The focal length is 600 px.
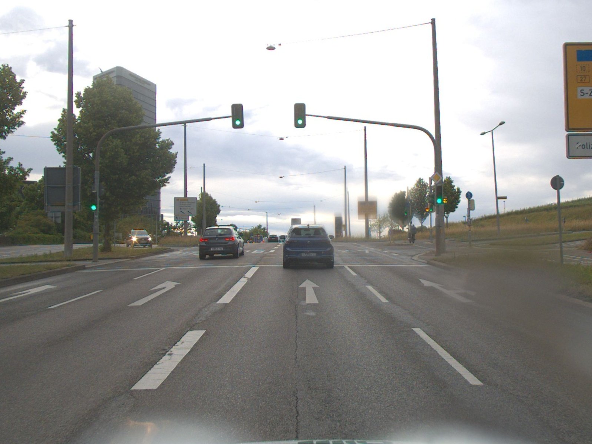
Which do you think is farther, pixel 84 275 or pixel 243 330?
pixel 84 275

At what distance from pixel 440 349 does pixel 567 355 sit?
145 cm

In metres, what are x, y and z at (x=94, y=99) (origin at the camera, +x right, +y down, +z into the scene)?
(-11.31, -6.53, 33.83)

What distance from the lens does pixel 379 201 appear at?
204 feet

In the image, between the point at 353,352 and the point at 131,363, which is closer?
the point at 131,363

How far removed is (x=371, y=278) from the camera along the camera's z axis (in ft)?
55.0

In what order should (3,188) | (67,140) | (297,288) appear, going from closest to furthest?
(297,288)
(3,188)
(67,140)

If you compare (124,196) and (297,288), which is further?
(124,196)

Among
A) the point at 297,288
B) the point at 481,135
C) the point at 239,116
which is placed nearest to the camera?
the point at 297,288

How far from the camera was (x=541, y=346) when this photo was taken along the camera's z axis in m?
7.37

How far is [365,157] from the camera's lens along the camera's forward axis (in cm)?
6278

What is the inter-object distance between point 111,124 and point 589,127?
1083 inches

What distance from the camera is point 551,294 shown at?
11.7 meters

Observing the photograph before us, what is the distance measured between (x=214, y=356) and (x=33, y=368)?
193cm

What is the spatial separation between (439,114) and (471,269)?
1524cm

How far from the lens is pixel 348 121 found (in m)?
27.3

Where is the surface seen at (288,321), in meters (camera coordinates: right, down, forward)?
(-0.11, 1.47, 9.25)

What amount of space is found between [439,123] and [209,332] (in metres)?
25.7

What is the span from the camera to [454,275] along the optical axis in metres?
17.9

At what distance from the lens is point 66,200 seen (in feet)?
103

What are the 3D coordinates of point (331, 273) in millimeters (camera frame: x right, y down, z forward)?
(1121, 1535, 18810)

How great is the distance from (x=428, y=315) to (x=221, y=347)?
4.02m

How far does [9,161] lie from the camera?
19.7 meters
